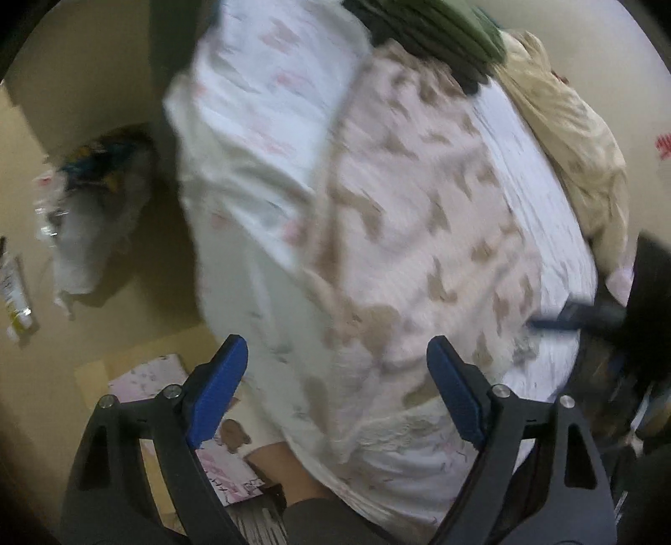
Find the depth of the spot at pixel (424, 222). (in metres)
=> Around 0.217m.
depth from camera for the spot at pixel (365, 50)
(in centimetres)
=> Around 26.7cm.
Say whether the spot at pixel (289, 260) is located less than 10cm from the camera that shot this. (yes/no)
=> No.
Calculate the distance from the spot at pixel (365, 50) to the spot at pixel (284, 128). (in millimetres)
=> Around 233mm.
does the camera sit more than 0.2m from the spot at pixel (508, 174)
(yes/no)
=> Yes.
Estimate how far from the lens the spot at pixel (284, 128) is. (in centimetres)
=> Around 17.8cm.
